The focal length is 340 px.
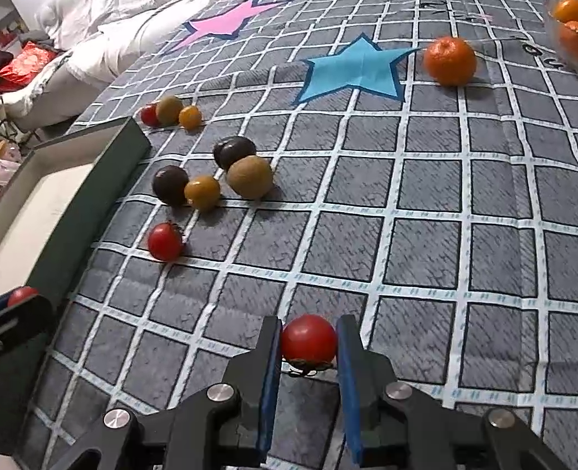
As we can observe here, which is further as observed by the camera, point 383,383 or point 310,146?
point 310,146

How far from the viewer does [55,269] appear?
198mm

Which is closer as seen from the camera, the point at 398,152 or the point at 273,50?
the point at 398,152

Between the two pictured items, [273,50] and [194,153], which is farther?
[273,50]

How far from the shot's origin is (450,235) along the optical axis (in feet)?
0.493

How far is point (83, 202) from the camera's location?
0.727ft

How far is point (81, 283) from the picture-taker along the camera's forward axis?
0.691ft

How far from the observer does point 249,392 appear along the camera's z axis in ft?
0.251

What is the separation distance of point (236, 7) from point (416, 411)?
645 mm

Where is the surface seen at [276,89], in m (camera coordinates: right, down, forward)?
(-0.012, -0.124, 0.274)

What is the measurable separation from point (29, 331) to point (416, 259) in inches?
7.54

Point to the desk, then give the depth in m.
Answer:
[510, 218], 0.144 m

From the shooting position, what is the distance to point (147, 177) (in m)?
0.253

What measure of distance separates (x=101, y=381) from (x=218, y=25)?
51.5 cm

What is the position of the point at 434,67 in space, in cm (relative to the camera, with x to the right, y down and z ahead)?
(10.2, -12.1, 20.9)

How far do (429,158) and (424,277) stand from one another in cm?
7.6

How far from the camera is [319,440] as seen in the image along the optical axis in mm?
117

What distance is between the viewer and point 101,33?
148.6cm
